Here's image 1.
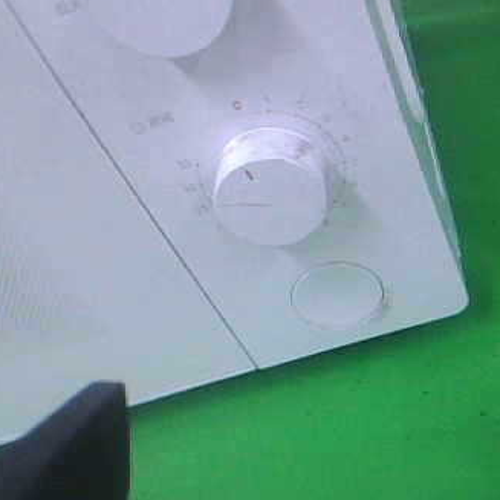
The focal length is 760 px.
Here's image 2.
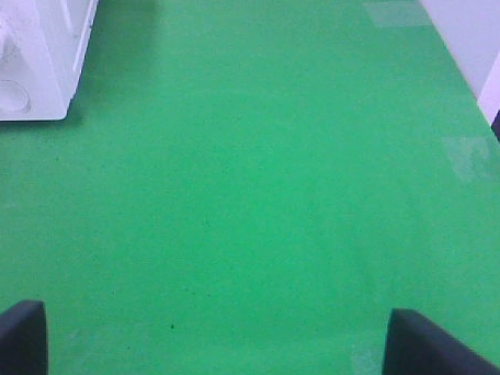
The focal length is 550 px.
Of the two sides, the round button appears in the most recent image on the left.
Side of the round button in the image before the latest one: right.
